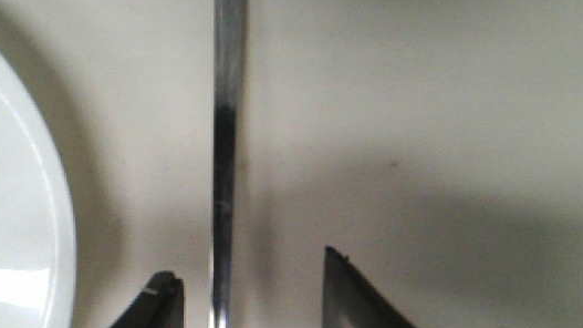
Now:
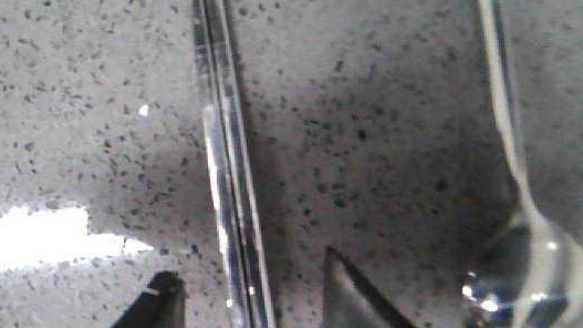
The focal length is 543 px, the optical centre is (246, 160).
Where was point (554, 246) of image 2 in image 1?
out of view
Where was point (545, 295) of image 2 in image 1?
out of view
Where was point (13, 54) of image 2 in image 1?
out of view
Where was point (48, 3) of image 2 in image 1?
out of view
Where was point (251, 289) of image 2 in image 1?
out of view
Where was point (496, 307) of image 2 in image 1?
out of view
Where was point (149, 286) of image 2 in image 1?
on the gripper
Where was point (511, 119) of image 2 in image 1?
out of view
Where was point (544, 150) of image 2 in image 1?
out of view
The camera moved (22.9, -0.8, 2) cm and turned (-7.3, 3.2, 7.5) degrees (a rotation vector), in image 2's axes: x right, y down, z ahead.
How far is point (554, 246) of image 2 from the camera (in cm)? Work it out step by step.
Same point in image 1: out of view, so can't triangulate
Depth ~ 16.0 cm
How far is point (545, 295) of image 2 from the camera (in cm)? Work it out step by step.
Same point in image 1: out of view, so can't triangulate
Depth ~ 16.1 cm
